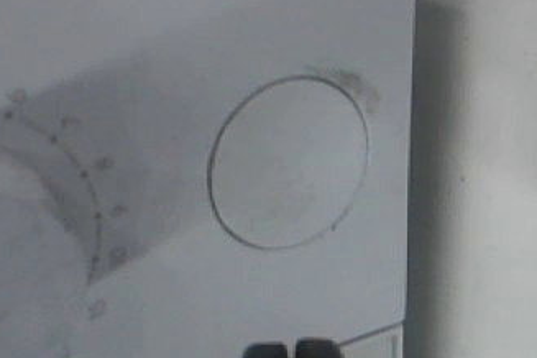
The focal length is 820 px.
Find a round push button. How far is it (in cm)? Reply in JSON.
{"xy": [289, 161], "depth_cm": 15.5}
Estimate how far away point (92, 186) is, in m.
0.139
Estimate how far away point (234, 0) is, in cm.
13.9
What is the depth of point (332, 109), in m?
0.155
